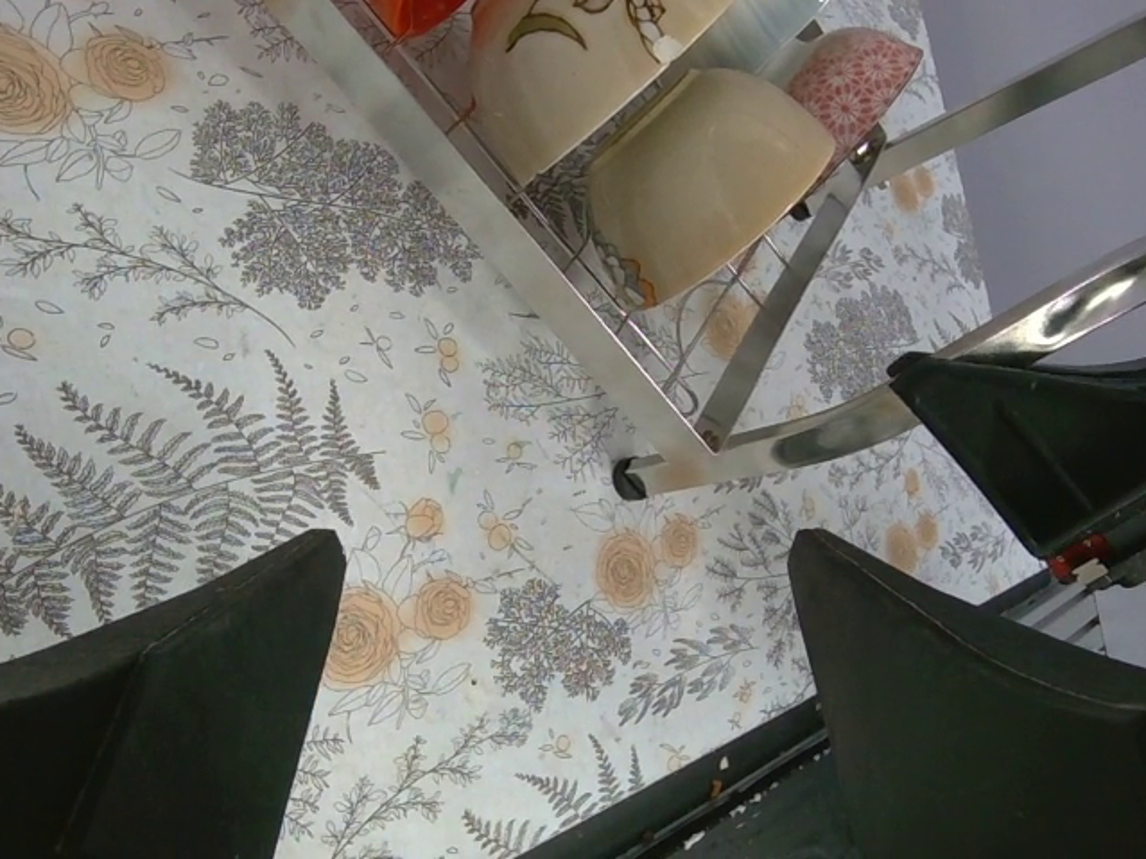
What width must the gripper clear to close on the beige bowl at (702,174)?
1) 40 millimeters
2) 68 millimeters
2)
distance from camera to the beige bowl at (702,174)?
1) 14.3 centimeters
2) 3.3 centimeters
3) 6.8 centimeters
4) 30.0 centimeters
4)
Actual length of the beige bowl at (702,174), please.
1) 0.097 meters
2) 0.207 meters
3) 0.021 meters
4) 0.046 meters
1)
